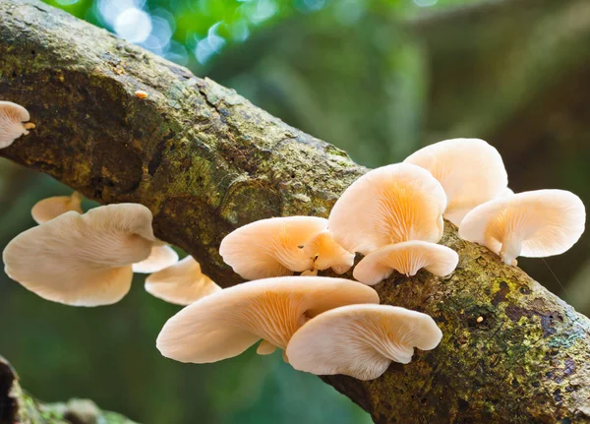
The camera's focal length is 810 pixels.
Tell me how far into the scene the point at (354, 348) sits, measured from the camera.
The camera is 26.5 centimeters from the point at (354, 348).
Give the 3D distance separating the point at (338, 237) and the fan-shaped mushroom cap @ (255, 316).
Close to 3.8 centimeters.
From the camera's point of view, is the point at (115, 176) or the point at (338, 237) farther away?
The point at (115, 176), I'd say.
